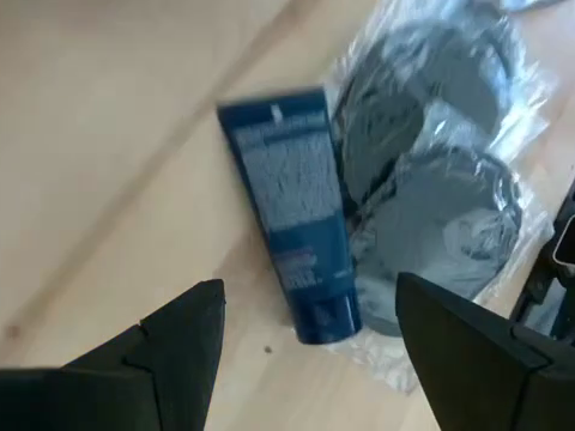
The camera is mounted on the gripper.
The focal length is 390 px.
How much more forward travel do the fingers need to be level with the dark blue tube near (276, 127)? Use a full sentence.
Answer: The fingertips would draw even with the dark blue tube after a forward move of 6.3cm.
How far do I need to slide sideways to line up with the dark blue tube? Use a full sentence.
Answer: The lateral offset of the dark blue tube from the gripper fingertips is 0.9cm left.
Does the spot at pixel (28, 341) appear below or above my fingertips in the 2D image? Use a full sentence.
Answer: In the 2D image, the spot at pixel (28, 341) is below the fingertips.
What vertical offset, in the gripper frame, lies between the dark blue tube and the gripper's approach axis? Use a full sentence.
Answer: In gripper coordinates, the vertical delta from the gripper's pointing axis to the dark blue tube is 3.7cm up.
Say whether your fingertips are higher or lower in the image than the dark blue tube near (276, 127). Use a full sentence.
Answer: In the image, the fingertips appear lower than the dark blue tube near (276, 127).
